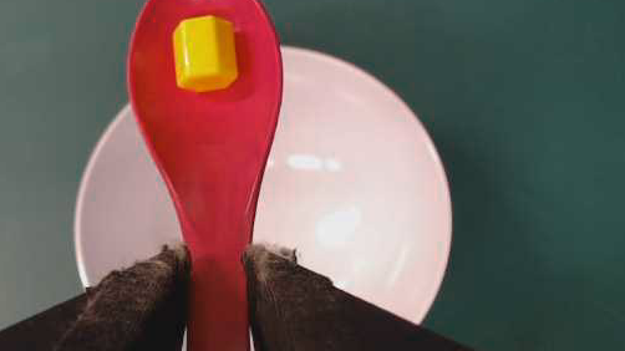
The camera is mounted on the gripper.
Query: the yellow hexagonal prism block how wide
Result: It measures about 0.012 m.
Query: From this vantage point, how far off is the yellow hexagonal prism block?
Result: Its depth is about 0.153 m.
